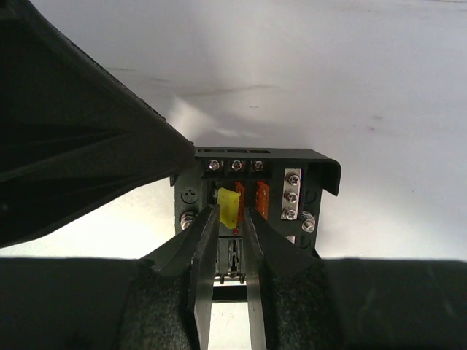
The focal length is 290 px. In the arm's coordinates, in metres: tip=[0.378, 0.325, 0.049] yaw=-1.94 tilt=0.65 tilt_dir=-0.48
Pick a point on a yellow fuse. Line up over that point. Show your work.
Yellow fuse: pixel (228, 198)
Where the gripper would land: (224, 210)
Offset right in the picture ≈ 0.002 m
Offset up in the picture ≈ 0.006 m
Picture right, in the arm's axes = (cos(yaw), sin(yaw)) = (cos(-1.94), sin(-1.94)) = (-0.361, -0.933)
Picture up, in the arm's axes = (-sin(yaw), cos(yaw)) = (0.933, -0.361)
Move = offset right × picture right + offset up × picture up = 0.002 × (-0.361, -0.933) + 0.006 × (0.933, -0.361) = (0.005, -0.004) m
Target = tip + move = (0.378, 0.325) + (0.005, -0.004) = (0.383, 0.321) m
Distance to move = √(0.005² + (-0.004)²) = 0.006 m
Already lined up (within 0.02 m)? 0.006 < 0.02, so yes
